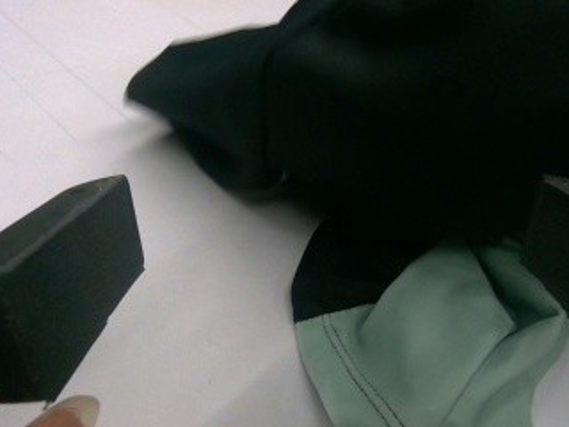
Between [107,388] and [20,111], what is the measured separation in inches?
6.54

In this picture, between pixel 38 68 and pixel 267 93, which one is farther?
pixel 38 68

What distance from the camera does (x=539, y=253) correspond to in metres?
0.076

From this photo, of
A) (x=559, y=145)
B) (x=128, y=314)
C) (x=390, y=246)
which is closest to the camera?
(x=559, y=145)

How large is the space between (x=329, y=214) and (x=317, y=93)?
0.228 feet

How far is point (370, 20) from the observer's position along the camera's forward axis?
125mm

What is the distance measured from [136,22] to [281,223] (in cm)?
23.8

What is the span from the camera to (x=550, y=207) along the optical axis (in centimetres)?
7.3

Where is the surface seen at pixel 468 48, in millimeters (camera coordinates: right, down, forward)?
(56, -50, 113)

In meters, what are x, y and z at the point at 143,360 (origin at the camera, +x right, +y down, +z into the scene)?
(-0.047, 0.050, 0.134)

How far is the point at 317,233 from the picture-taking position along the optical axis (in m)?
0.183

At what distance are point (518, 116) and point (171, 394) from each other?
138 millimetres

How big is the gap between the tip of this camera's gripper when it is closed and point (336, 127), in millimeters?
47

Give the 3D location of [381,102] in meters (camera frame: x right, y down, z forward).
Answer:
(0.033, -0.038, 0.130)

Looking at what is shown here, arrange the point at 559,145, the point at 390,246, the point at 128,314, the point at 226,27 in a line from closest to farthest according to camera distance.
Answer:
the point at 559,145, the point at 128,314, the point at 390,246, the point at 226,27

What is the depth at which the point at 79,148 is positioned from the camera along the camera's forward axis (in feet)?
0.666

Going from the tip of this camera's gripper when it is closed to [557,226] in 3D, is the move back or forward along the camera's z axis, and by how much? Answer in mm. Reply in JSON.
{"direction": "back", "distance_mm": 35}

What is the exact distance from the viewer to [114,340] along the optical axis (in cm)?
13.7

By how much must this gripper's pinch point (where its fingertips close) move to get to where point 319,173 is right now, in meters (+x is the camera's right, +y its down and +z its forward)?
(0.002, -0.012, 0.056)

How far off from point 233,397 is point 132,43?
0.267m

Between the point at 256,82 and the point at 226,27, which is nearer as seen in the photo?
the point at 256,82

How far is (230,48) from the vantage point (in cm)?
16.6

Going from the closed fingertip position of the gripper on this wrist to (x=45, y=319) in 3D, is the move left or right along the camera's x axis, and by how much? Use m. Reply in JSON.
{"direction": "left", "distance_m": 0.048}

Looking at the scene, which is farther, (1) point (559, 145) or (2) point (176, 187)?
(2) point (176, 187)

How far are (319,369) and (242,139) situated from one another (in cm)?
10.0

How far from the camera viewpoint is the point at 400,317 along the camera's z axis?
0.147 meters

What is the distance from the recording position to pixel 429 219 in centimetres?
14.8
